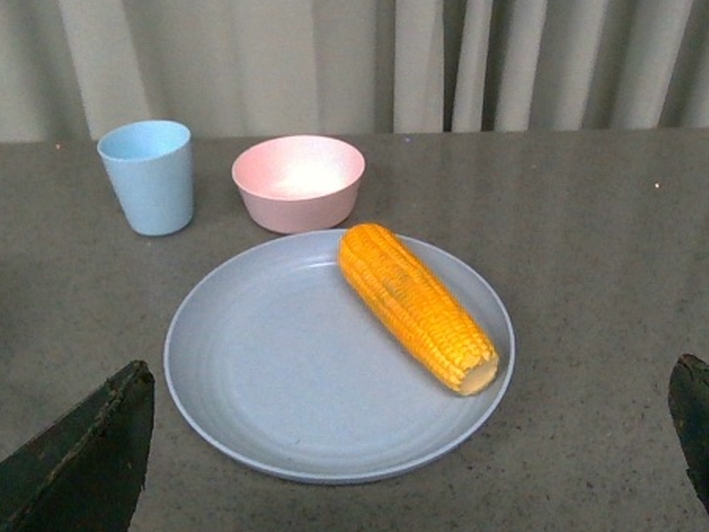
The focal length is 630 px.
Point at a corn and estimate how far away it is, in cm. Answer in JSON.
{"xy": [405, 294], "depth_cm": 41.7}
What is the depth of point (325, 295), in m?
0.481
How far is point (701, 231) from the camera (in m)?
0.567
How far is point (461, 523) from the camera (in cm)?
32.8
